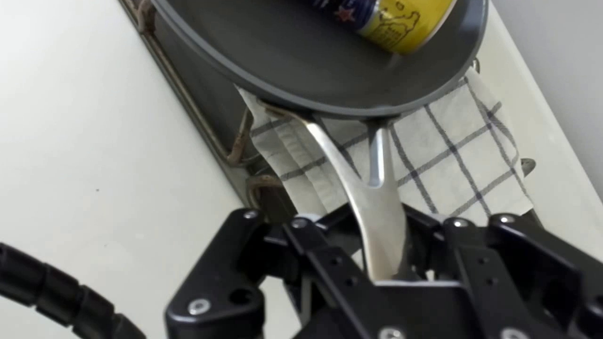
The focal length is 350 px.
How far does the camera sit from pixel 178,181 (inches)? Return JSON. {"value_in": 8.6}
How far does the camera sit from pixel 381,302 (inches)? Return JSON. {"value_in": 3.1}
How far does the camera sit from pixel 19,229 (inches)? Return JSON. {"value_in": 7.4}
